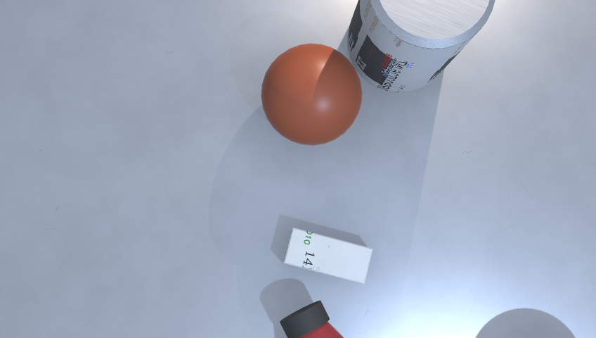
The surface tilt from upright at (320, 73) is 80 deg.
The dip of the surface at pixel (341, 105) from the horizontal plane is 39 deg.
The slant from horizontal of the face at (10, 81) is 0 deg.
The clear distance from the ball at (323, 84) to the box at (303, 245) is 2.2 inches.
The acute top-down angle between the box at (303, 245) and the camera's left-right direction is 15 deg.
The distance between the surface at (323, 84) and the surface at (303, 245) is 4.3 inches.
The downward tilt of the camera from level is 82 deg.
